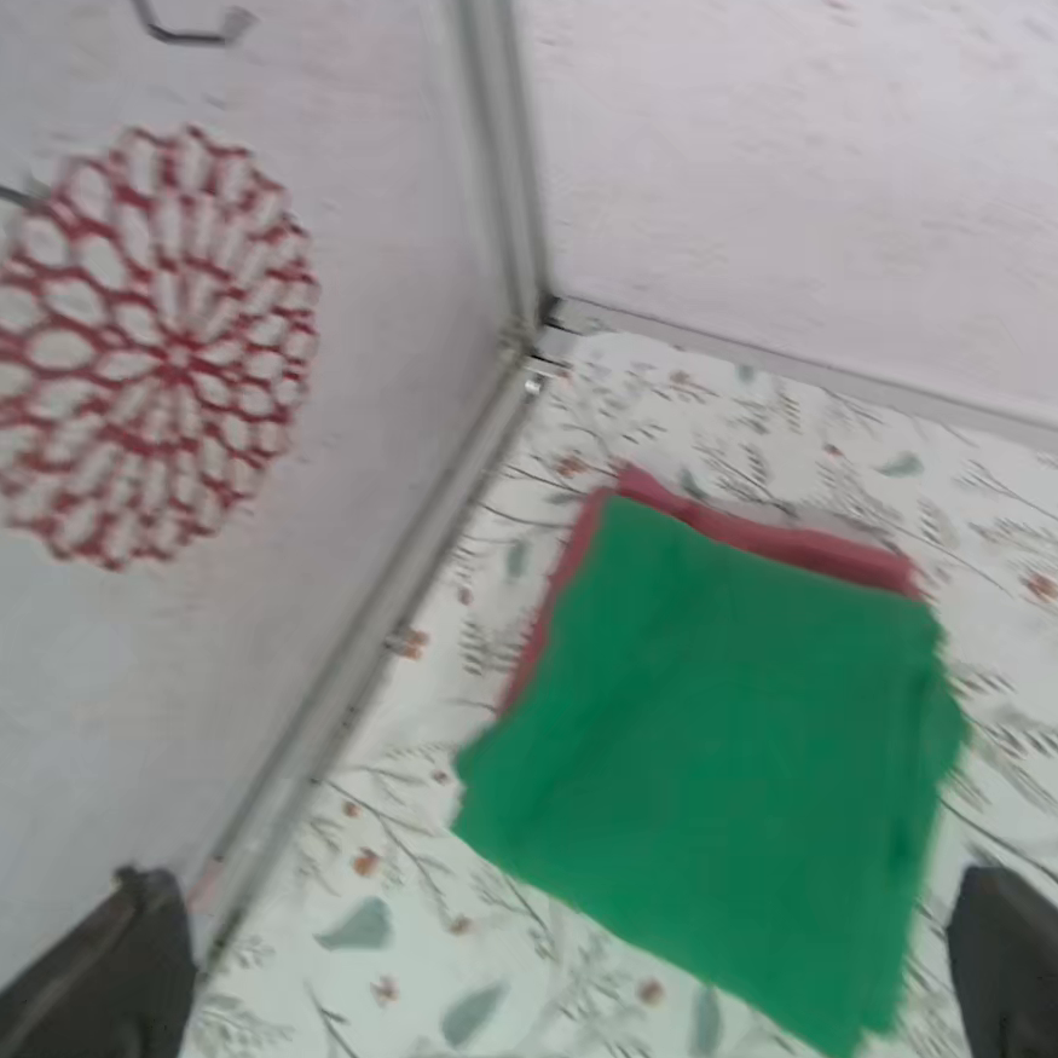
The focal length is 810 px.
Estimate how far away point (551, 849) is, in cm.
31.7
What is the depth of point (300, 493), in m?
0.43
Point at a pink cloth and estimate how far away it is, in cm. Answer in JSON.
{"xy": [815, 553], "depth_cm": 40.3}
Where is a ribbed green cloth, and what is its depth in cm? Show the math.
Position in the image: (703, 784)
Edge pixels: (547, 643), (925, 859)
Span in pixels = √((925 - 547)² + (859 - 643)²) = 435 px
Actual span ≈ 16.3 cm
Distance from the camera = focal length · actual span / span in pixels = 810 · 16.3 / 435 = 30.4 cm
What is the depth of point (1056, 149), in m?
0.38
